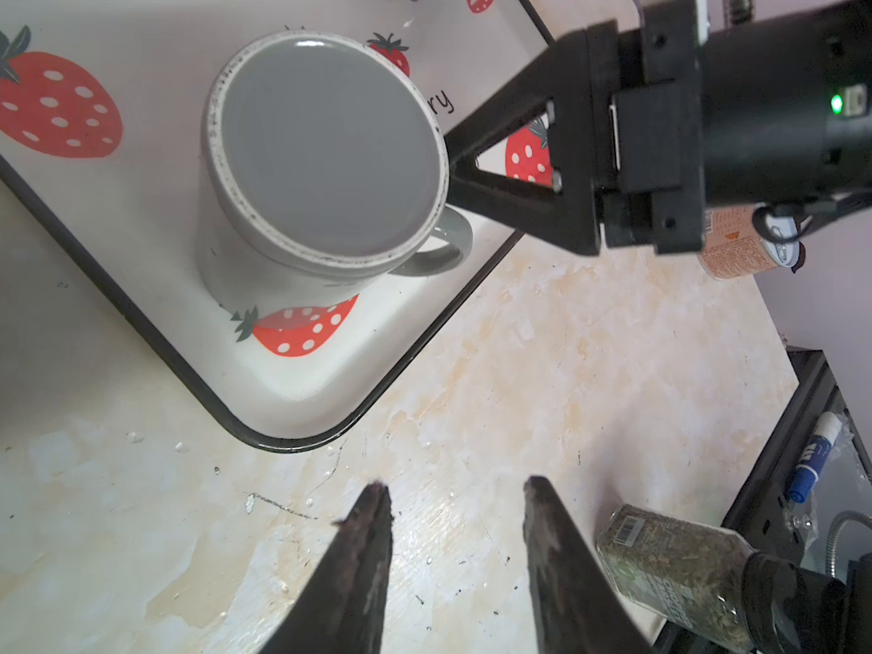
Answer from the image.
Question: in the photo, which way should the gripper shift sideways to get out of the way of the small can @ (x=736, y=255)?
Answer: Left.

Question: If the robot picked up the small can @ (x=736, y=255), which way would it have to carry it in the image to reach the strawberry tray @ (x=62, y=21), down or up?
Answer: Up.

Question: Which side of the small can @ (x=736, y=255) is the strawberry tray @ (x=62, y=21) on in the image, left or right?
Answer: Left.

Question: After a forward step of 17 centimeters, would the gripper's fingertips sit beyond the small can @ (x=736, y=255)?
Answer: No.

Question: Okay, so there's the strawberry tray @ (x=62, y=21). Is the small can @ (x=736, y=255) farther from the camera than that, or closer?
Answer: Farther.

